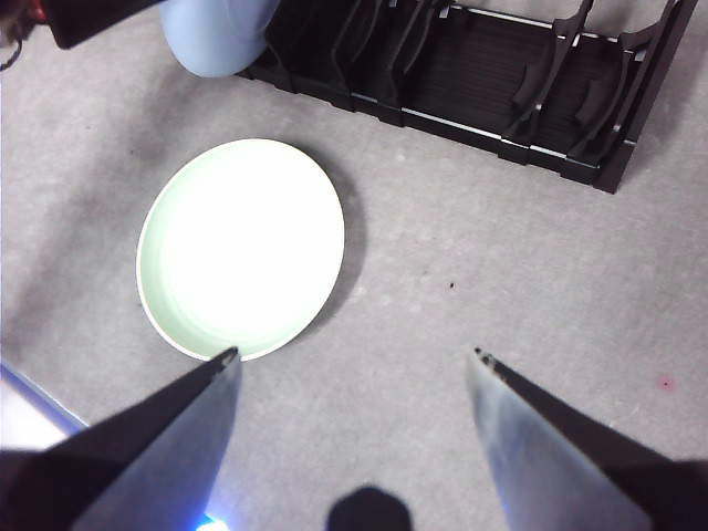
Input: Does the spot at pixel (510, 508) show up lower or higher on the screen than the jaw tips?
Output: Lower
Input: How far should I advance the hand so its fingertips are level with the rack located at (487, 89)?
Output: Approximately 0.327 meters
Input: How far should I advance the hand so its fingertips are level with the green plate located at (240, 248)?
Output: Approximately 0.316 meters
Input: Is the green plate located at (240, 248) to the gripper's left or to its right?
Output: Left
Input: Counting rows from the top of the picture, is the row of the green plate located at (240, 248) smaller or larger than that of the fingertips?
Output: Smaller
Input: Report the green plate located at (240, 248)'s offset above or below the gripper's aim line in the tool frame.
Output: Down by 0.080 meters
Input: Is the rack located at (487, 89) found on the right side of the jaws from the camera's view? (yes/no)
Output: Yes
